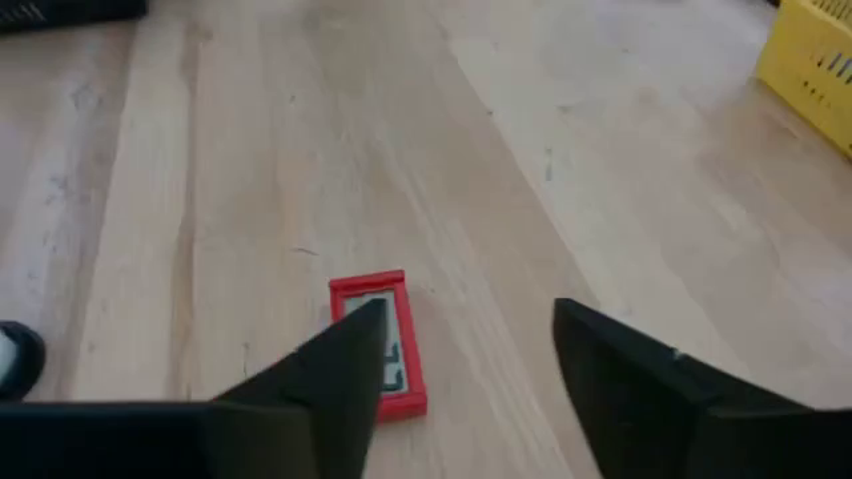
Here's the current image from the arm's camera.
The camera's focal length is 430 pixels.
To avoid the red timer at x=356, y=290, does the gripper go right or left?
Answer: right
Moving the yellow tray at x=806, y=57 toward the red timer at x=356, y=290: up or down, as seen in the picture?
Answer: down
quick one: does the yellow tray at x=806, y=57 move right or left to get to the red timer at x=356, y=290?
Answer: left
